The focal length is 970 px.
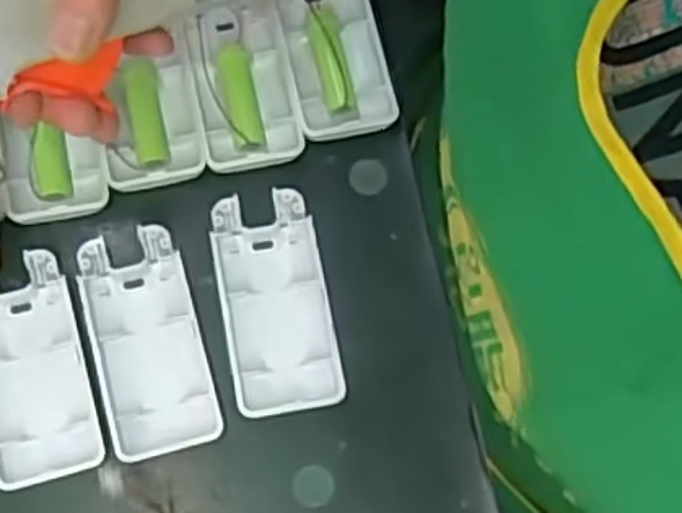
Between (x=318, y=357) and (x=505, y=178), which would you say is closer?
(x=505, y=178)

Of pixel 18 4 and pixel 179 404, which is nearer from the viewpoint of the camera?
pixel 18 4

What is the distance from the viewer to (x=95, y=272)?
41.7cm

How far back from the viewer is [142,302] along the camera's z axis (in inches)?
16.61

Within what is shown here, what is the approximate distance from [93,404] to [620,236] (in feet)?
0.74

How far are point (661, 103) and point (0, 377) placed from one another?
28.1 centimetres

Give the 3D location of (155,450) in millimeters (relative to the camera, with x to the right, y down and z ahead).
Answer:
(-77, 80, 401)

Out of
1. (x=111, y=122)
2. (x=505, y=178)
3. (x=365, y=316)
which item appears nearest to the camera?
(x=505, y=178)

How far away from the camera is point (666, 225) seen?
281 millimetres

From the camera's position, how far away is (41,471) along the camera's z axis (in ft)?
1.30

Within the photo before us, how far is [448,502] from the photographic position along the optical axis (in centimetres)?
41.8

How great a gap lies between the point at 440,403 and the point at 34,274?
0.19 m

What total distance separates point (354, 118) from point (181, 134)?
0.08 m

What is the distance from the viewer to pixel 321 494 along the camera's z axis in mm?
414

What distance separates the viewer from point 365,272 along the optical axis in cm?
43.8

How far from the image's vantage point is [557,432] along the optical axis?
1.080 feet

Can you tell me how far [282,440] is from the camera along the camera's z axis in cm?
41.7

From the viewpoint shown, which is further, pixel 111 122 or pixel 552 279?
pixel 111 122

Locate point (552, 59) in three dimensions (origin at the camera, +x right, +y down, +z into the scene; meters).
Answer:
(0.066, -0.062, 0.305)

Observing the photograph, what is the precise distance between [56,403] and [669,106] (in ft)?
0.87

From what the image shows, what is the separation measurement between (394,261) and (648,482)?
16.7 cm

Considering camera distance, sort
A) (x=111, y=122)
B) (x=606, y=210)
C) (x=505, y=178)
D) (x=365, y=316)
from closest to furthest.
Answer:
(x=606, y=210) < (x=505, y=178) < (x=111, y=122) < (x=365, y=316)

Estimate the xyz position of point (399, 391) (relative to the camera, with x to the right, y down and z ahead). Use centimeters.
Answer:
(2.5, 5.9, 42.9)
